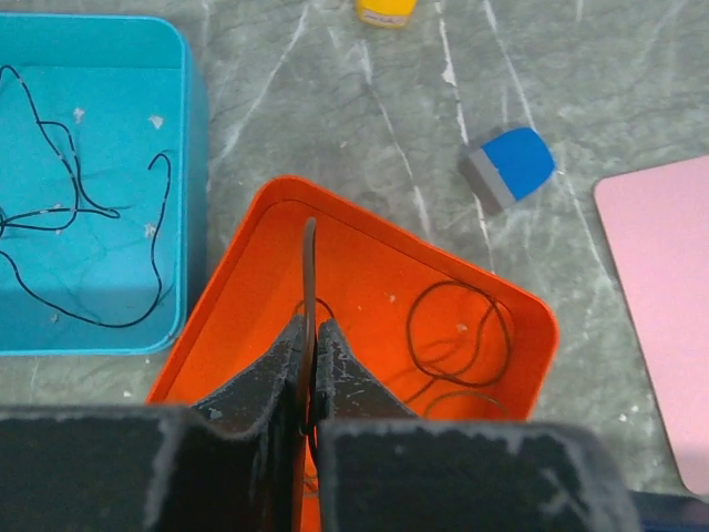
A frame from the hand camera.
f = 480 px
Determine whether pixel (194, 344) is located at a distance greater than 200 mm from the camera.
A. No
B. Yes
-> B.
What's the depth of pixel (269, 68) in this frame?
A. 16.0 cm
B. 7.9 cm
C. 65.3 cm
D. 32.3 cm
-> D.
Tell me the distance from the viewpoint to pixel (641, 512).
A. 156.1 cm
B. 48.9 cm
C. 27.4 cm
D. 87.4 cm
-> C.
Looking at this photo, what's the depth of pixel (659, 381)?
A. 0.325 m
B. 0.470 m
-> A.
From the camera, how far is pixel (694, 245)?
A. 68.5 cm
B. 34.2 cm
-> B.
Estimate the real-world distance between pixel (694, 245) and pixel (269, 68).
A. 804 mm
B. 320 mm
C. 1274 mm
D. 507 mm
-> B.
